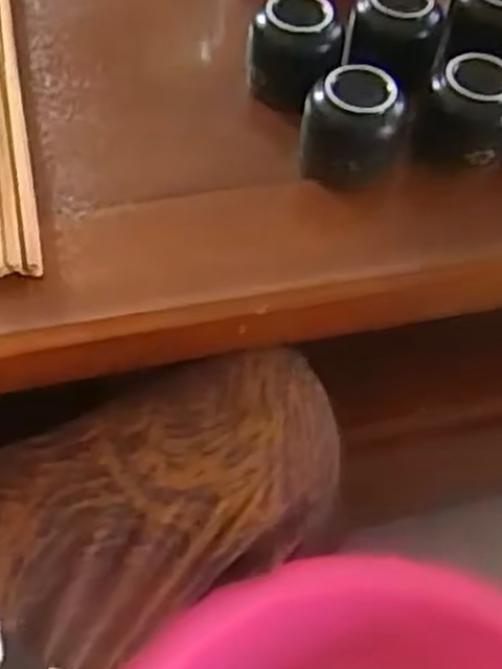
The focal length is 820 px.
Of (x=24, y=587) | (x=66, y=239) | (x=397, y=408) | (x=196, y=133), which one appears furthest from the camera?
(x=397, y=408)

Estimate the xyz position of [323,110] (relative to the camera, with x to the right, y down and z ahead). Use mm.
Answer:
(37, -115, 420)

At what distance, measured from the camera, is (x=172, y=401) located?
403 mm

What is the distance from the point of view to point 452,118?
0.425m

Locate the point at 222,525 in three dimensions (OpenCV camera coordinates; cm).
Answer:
(-1.4, 9.0, 39.3)

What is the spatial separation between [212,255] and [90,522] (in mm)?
139

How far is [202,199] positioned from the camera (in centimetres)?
42.7

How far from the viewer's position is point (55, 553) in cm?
37.4

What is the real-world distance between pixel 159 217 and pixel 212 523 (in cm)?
15.5

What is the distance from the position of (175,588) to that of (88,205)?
194 millimetres

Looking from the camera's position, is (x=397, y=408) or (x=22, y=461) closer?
(x=22, y=461)

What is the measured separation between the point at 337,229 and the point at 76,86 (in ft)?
0.581

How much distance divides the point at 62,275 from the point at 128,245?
0.036 meters

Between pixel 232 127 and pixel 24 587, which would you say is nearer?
pixel 24 587

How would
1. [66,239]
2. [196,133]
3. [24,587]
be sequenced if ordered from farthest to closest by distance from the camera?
[196,133], [66,239], [24,587]

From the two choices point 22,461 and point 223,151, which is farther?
point 223,151

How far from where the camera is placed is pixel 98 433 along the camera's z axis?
0.397 m

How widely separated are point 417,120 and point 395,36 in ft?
0.187

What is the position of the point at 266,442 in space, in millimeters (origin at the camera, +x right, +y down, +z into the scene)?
(7, 51, 395)

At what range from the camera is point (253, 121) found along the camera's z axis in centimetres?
46.4

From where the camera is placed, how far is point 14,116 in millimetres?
452

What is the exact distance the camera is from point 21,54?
0.485 metres

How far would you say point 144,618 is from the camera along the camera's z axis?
388 millimetres
